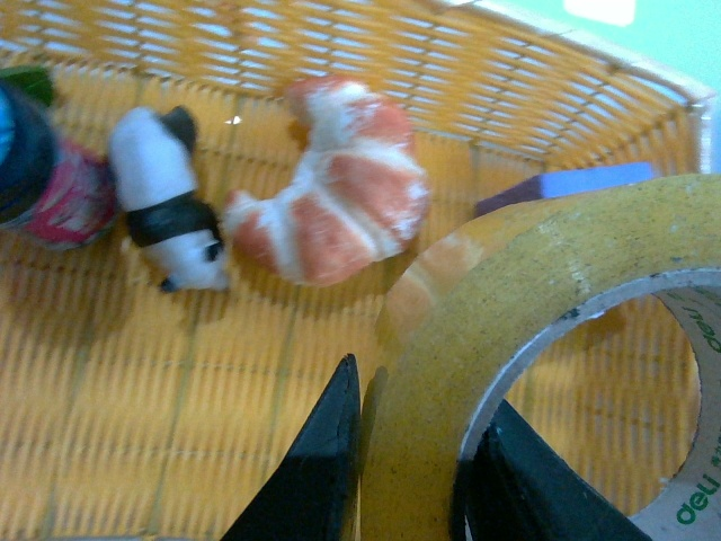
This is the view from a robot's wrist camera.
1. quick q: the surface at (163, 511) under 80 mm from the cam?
no
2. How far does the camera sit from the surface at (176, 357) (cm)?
Roughly 21.0 cm from the viewpoint.
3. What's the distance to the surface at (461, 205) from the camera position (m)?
Close to 0.250 m.
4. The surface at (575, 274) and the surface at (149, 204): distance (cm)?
15.7 cm or so.
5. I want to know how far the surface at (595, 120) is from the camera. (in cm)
Roughly 24.1 cm.
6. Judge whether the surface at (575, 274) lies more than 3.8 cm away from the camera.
yes
